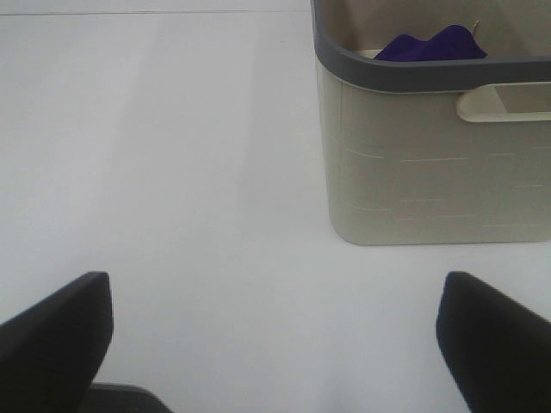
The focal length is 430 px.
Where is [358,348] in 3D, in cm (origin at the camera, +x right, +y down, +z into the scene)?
(6.6, 12.6, 34.7)

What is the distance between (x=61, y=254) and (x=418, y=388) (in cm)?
33.7

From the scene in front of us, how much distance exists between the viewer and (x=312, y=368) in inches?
13.34

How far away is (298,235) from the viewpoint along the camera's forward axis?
417 millimetres

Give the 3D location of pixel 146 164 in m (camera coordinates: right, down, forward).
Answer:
(-0.145, -0.030, 0.486)

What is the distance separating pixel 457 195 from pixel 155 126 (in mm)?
354

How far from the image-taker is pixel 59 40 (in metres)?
0.656

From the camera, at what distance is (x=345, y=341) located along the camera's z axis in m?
0.351

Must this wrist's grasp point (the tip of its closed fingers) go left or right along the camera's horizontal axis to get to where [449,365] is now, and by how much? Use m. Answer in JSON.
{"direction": "right", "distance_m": 0.046}

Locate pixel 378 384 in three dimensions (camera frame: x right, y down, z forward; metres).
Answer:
(0.078, 0.146, 0.330)

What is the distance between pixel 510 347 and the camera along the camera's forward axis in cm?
9.0

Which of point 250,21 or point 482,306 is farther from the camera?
point 250,21

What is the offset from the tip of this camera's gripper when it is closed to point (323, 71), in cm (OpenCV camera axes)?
(2.9, -10.6, 14.7)

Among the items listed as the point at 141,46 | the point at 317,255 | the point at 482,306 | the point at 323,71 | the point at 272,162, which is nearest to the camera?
the point at 482,306

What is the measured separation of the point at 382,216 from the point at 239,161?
187mm

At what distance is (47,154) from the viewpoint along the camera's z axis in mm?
503

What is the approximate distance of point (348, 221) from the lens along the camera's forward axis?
0.378 metres

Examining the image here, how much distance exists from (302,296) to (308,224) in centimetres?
7.7

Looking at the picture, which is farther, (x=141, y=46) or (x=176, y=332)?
(x=141, y=46)

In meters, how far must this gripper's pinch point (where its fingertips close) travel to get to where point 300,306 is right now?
0.261

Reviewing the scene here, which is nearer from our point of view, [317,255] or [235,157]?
[317,255]

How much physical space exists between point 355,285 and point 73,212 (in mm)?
293

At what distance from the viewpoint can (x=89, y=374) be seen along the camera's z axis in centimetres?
10.5

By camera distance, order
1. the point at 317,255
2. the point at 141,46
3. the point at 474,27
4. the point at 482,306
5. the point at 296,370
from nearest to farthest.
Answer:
the point at 482,306, the point at 296,370, the point at 317,255, the point at 474,27, the point at 141,46

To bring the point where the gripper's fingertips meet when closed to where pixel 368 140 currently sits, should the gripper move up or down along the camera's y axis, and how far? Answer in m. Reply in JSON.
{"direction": "up", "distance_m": 0.065}

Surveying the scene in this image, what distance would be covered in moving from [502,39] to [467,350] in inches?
19.69

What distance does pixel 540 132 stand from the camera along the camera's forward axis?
27.6 centimetres
